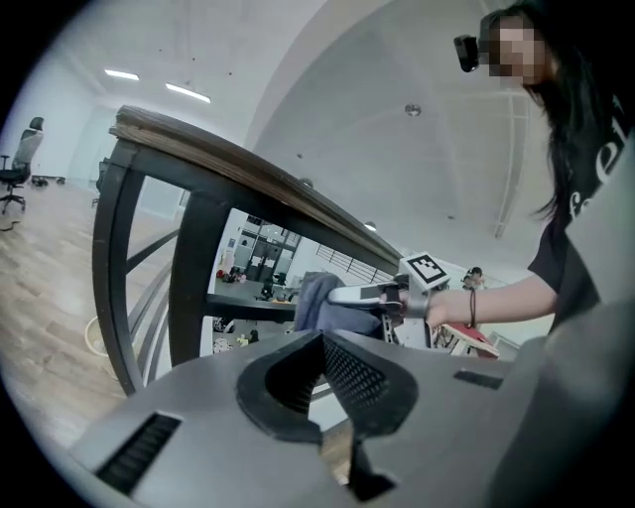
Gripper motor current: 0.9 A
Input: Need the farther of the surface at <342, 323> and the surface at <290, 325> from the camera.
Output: The surface at <290, 325>, by depth.
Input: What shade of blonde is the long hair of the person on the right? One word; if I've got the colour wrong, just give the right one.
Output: Black
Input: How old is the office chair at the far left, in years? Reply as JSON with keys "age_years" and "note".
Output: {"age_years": null, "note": "can't tell the chair's age from a photo"}
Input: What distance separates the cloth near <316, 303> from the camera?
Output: That's 0.23 m.
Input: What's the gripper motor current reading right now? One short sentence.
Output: The gripper motor current reads 0.9 A.
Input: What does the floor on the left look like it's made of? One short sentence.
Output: It looks like light wood or wood-effect planks.
